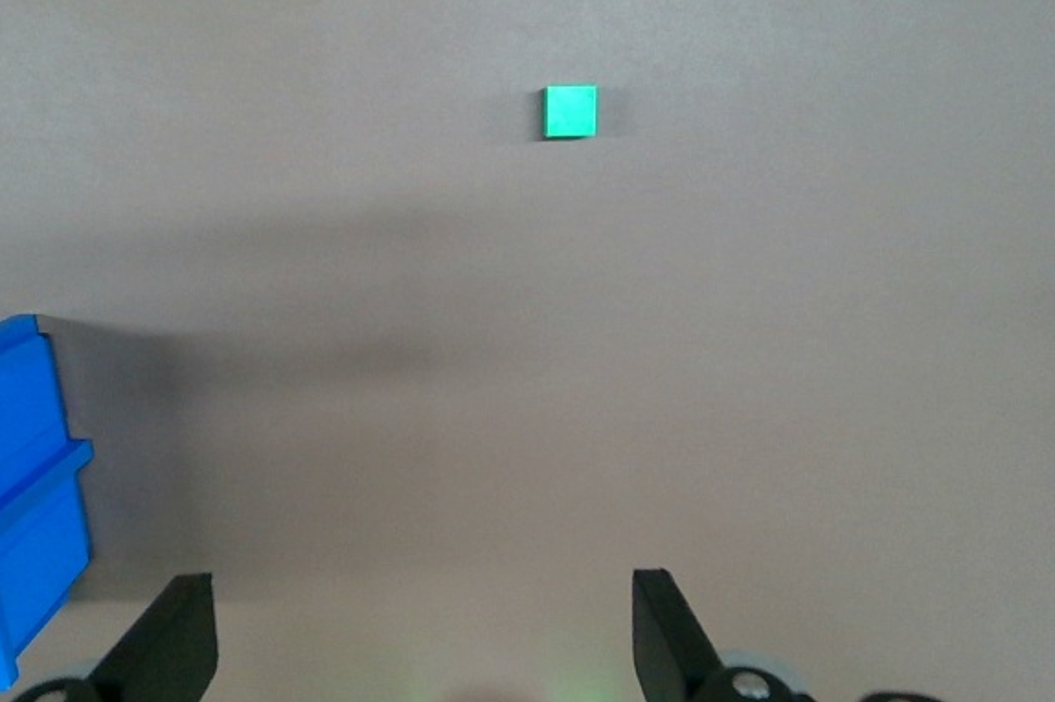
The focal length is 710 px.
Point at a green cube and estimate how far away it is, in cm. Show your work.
Pixel: (570, 105)
Edge pixels: (544, 112), (596, 112)
Size in the image = 596 − 544 = 52 px
Actual size ≈ 3.6 cm
Depth = focal length × actual size ÷ size in the image = 710 × 3.6 ÷ 52 = 49.2 cm
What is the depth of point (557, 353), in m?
0.586
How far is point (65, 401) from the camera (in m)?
0.616
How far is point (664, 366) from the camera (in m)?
0.586
